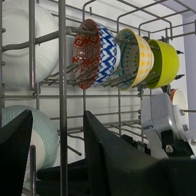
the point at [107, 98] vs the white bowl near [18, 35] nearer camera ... The white bowl near [18, 35]
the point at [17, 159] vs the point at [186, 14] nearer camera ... The point at [17, 159]
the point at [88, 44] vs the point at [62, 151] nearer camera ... The point at [62, 151]
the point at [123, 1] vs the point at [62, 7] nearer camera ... The point at [62, 7]
